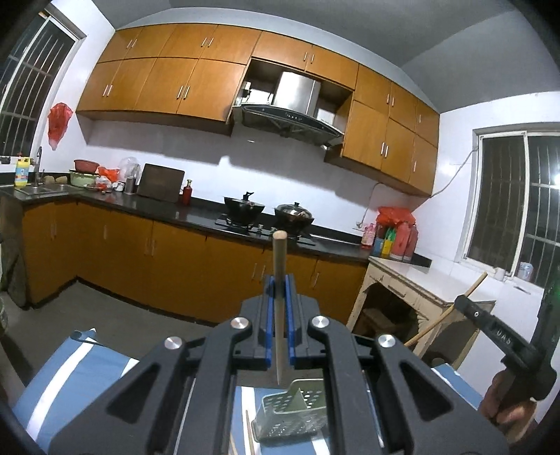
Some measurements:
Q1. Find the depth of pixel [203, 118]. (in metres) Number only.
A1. 1.37

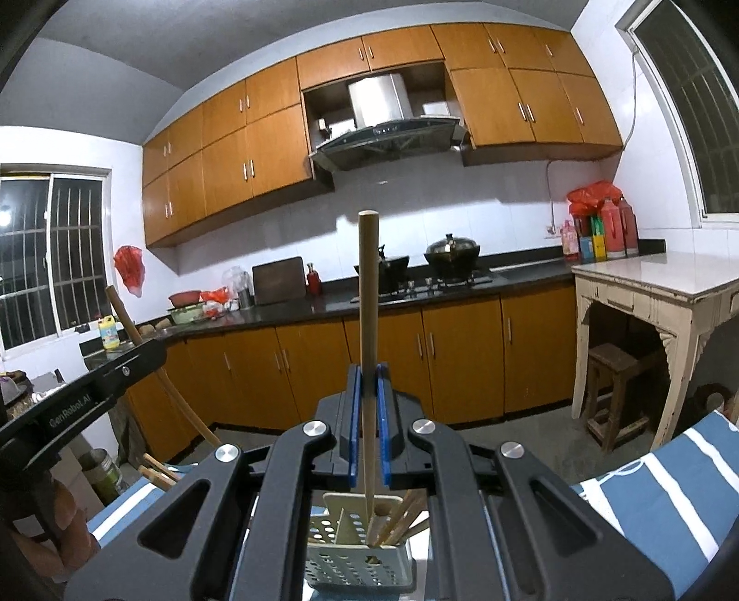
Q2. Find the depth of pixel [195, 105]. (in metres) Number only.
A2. 1.55

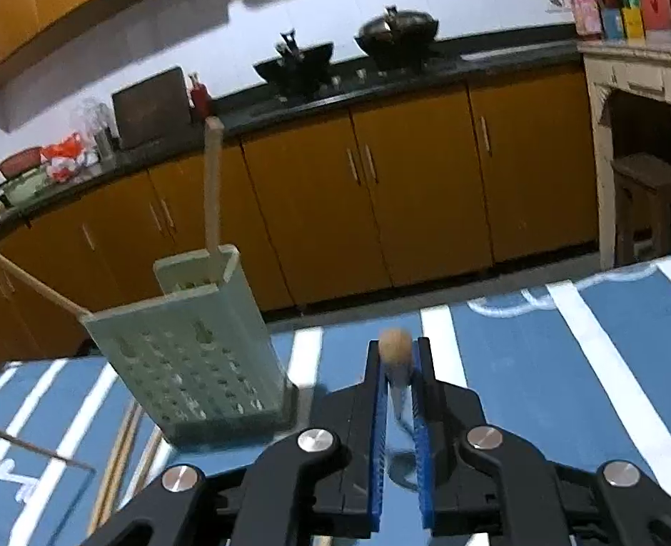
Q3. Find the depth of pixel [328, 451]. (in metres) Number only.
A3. 0.08

